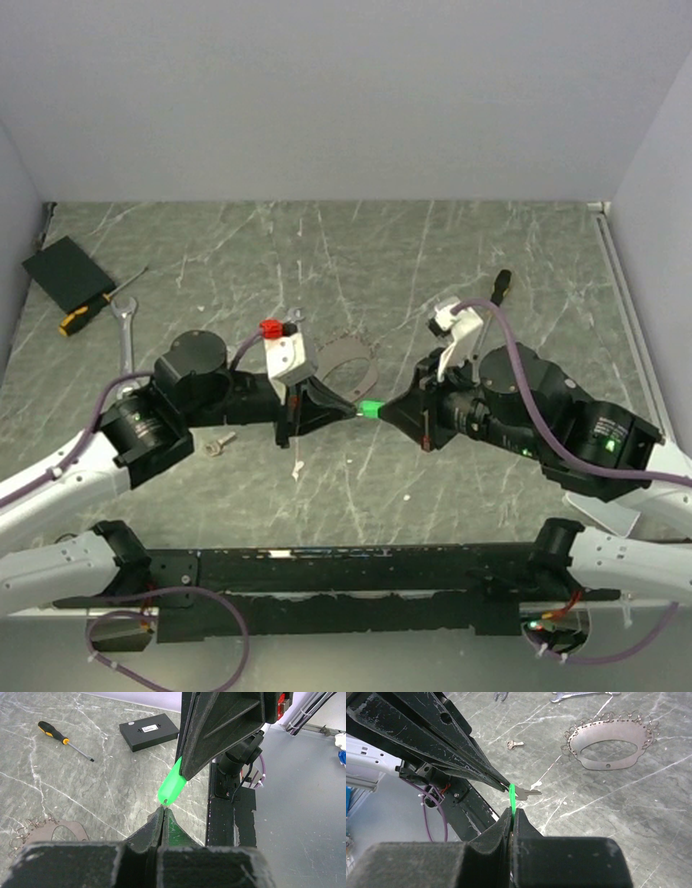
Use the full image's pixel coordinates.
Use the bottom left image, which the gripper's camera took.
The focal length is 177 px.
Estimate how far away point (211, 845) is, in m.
0.392
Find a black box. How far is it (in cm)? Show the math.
Pixel: (148, 731)
Endpoints: (124, 738), (173, 723)
Apparent span = √((173 − 124)² + (738 − 723)²) = 51 px
Physical span ≈ 16.1 cm
Depth = focal length × physical span / apparent span = 177 × 16.1 / 51 = 55.9 cm
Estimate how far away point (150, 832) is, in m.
0.091
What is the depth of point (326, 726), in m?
0.721
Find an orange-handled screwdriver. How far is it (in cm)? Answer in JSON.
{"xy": [61, 737], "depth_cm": 48.5}
